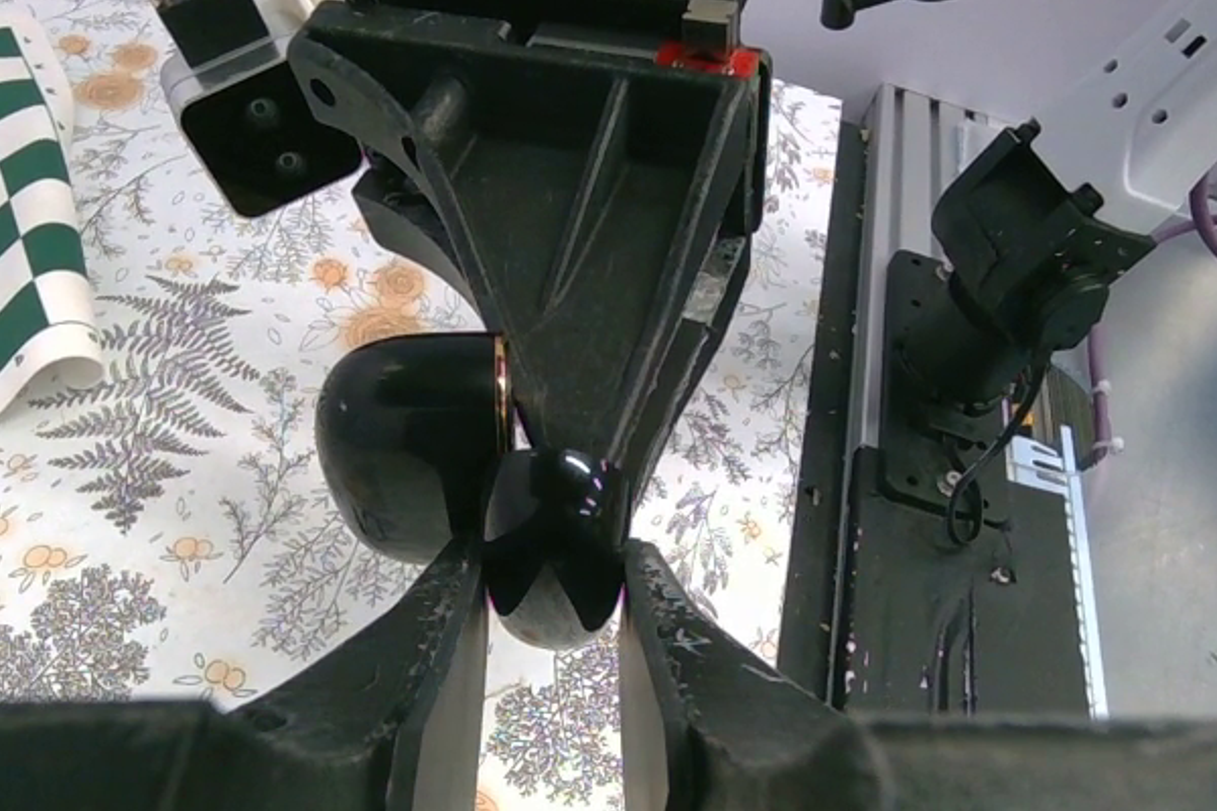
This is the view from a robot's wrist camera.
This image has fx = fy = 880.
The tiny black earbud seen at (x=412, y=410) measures 1.1 inches across.
